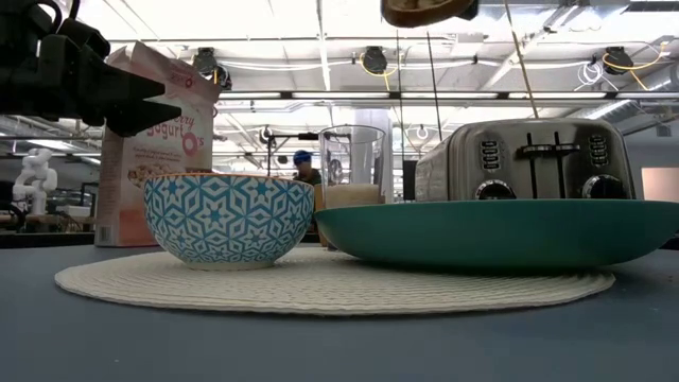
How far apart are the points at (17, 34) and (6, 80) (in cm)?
5.9
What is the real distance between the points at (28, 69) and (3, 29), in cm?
5.1
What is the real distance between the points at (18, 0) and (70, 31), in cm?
6.7
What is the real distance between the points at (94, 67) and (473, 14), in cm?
46.4
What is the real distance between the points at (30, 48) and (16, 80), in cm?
5.2
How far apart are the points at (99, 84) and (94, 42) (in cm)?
8.7
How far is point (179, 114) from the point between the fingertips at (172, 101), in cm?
3.9
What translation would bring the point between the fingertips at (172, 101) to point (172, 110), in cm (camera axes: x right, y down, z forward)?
-1.8, 0.3, 3.6
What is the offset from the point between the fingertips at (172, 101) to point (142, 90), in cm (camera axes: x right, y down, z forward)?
-0.8, 0.2, -5.1
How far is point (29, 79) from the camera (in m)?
0.38
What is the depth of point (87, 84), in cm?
35.3
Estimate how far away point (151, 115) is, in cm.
46.5
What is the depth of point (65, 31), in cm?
39.2
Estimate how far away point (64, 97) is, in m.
0.33
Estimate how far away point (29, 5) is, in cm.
40.0
